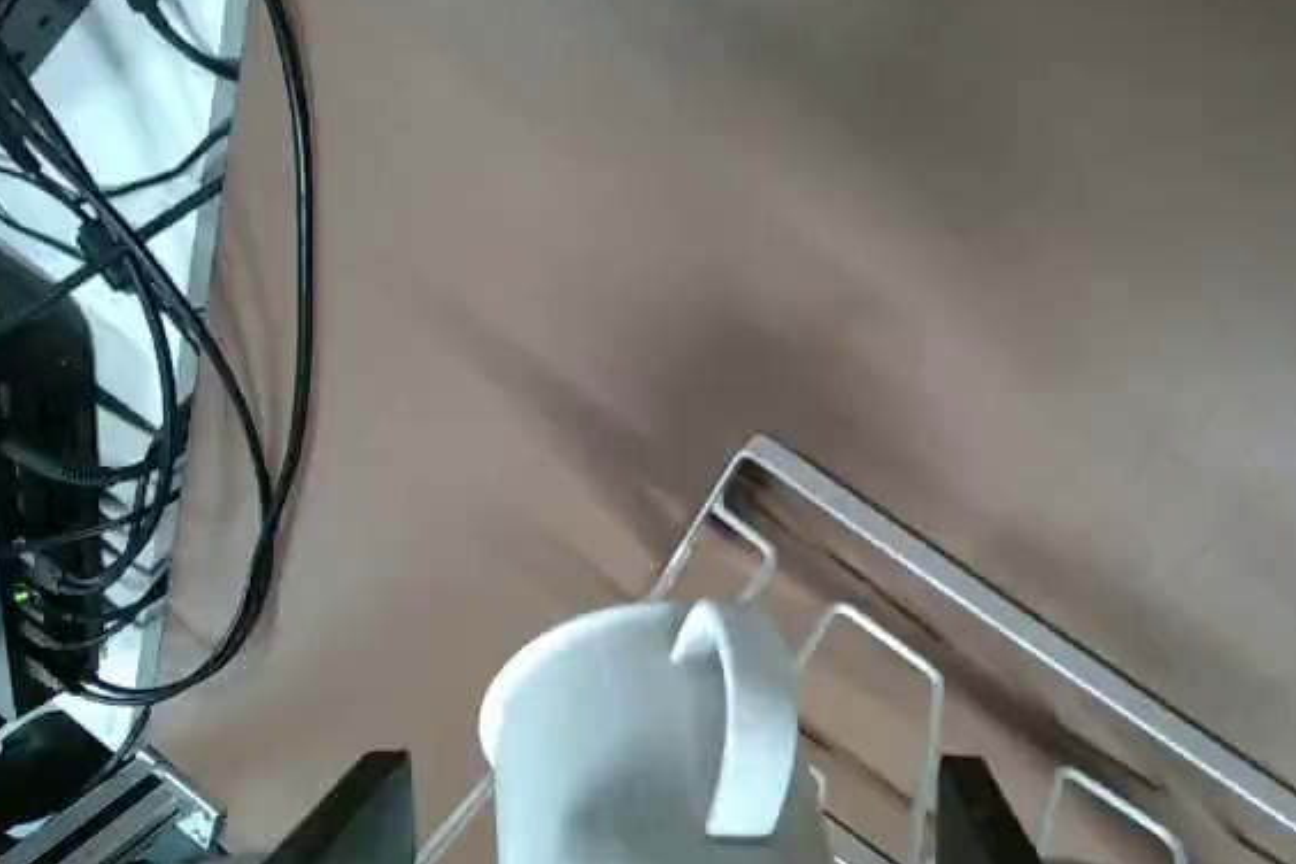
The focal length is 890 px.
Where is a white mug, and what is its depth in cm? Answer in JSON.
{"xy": [667, 826], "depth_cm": 14.9}
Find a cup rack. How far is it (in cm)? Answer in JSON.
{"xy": [1071, 660], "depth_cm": 26.7}
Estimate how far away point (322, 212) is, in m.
0.317
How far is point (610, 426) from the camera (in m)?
0.304
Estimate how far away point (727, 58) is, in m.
0.238
